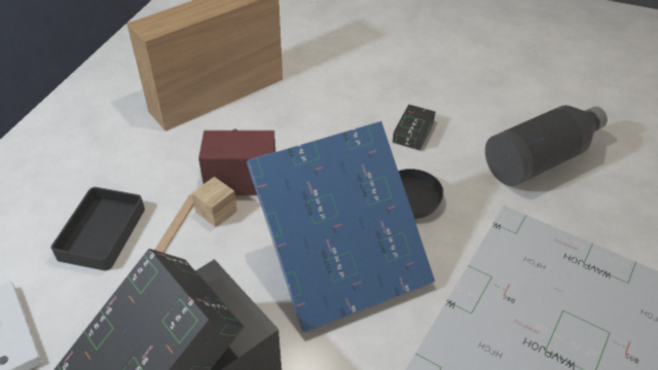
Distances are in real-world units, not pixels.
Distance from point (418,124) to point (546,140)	6 in
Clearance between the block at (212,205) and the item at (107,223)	2 in
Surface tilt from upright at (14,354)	90°
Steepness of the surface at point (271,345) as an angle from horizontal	90°
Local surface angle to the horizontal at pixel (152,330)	36°
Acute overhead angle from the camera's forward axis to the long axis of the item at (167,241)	17°
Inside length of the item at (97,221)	4 in
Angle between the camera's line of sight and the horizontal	46°
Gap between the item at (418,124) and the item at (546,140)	3 in
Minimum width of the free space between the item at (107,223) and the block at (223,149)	3 in
